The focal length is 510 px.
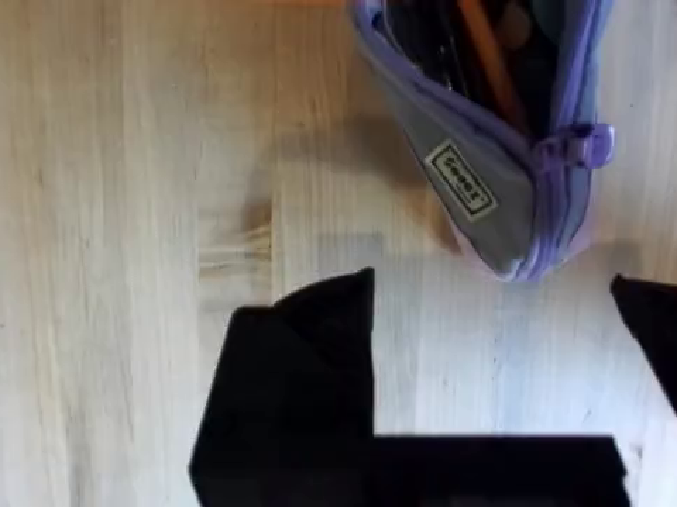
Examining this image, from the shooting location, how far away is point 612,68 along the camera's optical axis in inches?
10.70

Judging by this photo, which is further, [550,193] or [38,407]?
[38,407]

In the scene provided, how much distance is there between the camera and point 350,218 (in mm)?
306

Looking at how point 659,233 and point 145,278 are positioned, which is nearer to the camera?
point 659,233

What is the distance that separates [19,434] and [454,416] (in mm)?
290

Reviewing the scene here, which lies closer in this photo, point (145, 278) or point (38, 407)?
point (145, 278)

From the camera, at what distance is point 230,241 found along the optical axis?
1.048ft

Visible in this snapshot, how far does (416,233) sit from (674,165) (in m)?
0.15

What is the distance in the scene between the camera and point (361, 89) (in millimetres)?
295

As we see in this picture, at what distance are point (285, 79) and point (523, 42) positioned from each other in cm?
13.5

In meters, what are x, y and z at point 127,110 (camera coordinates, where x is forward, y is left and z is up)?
(0.319, 0.125, 0.086)

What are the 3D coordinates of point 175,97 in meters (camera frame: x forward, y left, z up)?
(0.313, 0.096, 0.092)

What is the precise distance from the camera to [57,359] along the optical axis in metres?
0.35

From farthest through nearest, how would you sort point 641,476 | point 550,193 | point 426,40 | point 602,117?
point 641,476
point 602,117
point 426,40
point 550,193

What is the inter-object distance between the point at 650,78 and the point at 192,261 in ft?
0.93

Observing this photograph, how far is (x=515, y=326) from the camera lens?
0.981 ft

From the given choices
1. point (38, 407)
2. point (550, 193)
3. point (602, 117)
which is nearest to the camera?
point (550, 193)

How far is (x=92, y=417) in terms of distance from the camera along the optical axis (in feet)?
1.15

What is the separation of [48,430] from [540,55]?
1.228 ft

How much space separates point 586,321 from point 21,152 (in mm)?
357

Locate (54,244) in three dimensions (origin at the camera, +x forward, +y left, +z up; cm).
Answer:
(33.8, 17.8, 0.6)

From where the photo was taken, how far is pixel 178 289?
32.9cm

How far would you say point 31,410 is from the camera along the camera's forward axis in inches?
14.02
